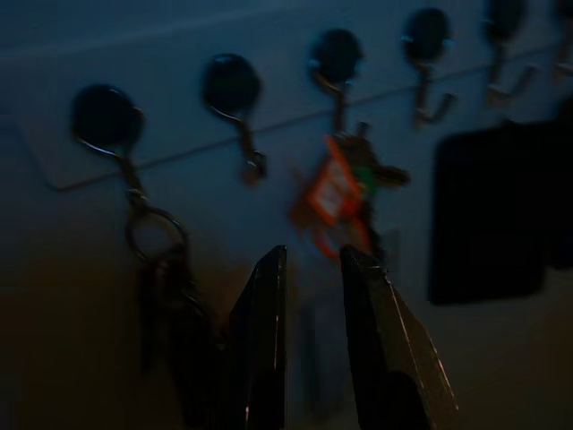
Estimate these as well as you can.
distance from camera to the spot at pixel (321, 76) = 13.3 centimetres
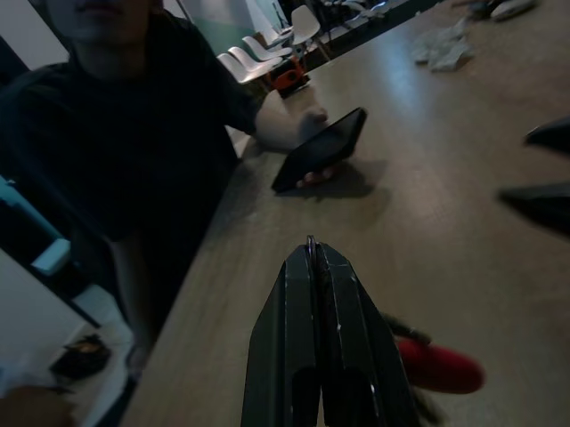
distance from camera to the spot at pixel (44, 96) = 49.1 centimetres
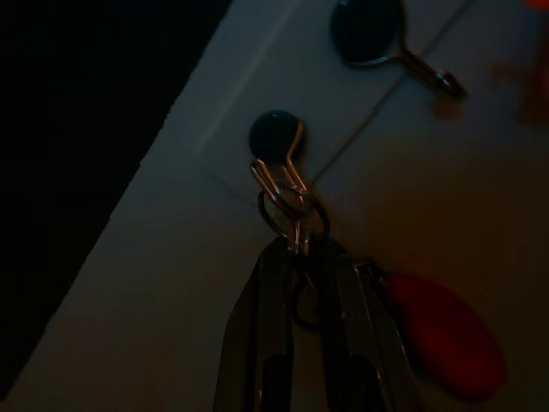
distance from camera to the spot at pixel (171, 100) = 11.8 centimetres
